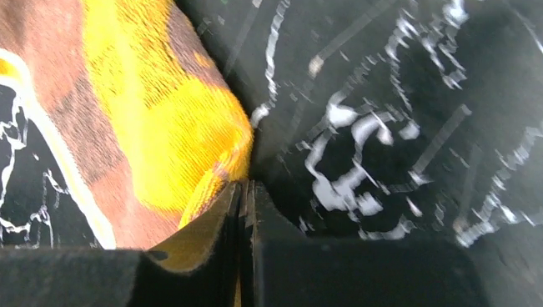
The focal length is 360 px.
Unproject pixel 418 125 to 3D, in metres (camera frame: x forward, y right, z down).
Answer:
(0.118, 0.048, -0.009)

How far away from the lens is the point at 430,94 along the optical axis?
11.4 centimetres

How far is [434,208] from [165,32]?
11.9cm

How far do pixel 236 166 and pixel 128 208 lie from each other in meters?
0.067

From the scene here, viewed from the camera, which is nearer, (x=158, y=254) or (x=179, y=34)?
(x=158, y=254)

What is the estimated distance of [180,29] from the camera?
14.2cm

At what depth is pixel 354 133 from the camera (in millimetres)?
128

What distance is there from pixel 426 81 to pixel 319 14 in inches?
1.65

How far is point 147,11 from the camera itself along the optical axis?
14.2 centimetres

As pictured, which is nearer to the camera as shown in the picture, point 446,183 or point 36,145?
point 446,183

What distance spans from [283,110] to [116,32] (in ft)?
0.262

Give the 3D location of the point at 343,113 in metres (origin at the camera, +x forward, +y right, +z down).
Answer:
(0.128, 0.025, -0.014)

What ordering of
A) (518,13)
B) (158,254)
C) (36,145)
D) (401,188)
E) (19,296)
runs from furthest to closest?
(36,145)
(401,188)
(518,13)
(158,254)
(19,296)

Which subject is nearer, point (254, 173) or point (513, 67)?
point (513, 67)

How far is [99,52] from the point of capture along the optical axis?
0.166 metres

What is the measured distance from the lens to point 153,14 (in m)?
0.142

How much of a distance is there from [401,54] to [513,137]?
41 millimetres

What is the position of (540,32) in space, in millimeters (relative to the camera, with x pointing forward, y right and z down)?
(98, 73, -33)

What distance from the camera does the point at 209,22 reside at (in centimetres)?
14.5

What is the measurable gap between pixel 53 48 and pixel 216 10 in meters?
0.098

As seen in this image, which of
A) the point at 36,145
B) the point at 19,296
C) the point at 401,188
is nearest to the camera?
the point at 19,296

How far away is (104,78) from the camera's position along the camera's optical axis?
167 millimetres

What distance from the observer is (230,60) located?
144 mm
